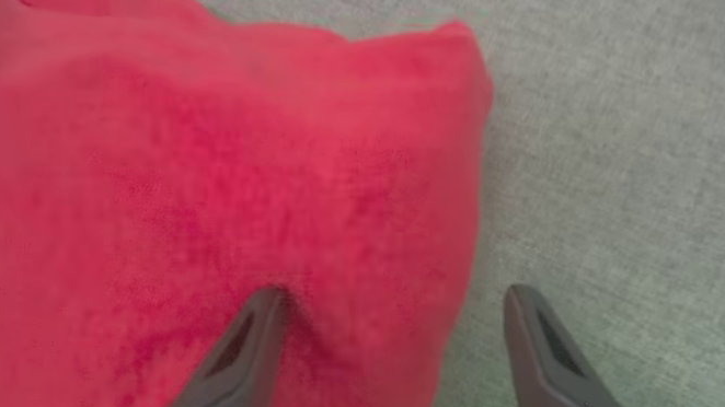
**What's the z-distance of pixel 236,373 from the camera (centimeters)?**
About 8.4 cm from the camera.

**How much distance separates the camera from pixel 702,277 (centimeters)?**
12.3 cm, roughly.

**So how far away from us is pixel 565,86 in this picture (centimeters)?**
Depth: 14.3 cm.

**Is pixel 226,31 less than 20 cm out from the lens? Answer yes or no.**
yes

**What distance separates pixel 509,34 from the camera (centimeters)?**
Somewhere near 15.1 cm.

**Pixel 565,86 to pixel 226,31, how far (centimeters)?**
Estimated: 9.3 cm.

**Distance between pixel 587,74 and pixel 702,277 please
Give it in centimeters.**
My estimate is 5.9 cm.

